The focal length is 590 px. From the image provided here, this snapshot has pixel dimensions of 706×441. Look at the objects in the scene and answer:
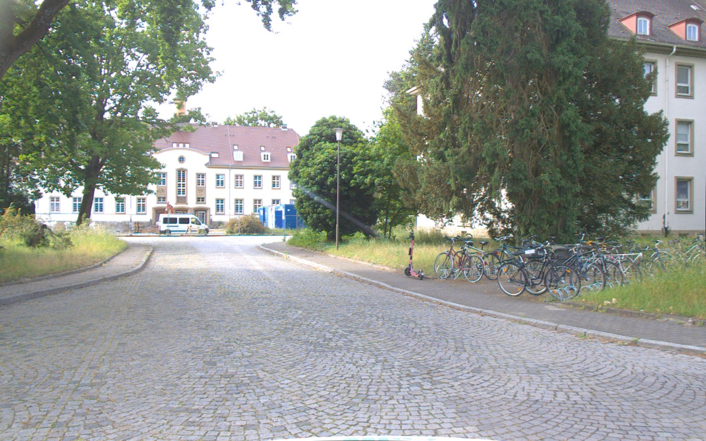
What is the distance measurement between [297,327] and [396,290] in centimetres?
608

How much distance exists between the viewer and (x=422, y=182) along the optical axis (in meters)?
23.3

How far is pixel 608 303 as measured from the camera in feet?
34.6

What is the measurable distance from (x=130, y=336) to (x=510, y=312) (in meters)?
6.23

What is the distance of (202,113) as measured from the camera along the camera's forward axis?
139 ft

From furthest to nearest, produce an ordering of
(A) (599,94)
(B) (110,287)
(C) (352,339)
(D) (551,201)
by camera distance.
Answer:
(A) (599,94) > (D) (551,201) > (B) (110,287) > (C) (352,339)

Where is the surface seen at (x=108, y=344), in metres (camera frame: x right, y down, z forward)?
(-3.12, 1.51, 7.41)

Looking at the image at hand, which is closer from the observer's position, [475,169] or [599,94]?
[475,169]

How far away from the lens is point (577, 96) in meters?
23.3

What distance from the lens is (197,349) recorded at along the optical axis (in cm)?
705

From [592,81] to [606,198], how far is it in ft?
16.0

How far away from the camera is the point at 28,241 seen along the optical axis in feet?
86.3

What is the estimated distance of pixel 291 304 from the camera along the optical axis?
35.7 feet

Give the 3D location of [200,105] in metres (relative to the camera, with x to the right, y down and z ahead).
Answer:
(-11.51, -7.74, 43.18)

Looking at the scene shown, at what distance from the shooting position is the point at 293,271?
18542 millimetres

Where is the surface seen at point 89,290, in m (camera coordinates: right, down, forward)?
(-6.36, 1.66, 13.99)

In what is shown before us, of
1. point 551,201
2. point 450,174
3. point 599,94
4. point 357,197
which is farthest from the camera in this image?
point 357,197

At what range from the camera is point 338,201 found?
27022 millimetres

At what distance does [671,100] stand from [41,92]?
35.3 metres

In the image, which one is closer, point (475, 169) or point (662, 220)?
point (475, 169)

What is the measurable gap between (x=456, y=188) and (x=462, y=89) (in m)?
4.06

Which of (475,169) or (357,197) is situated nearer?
(475,169)

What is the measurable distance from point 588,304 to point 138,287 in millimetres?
10054
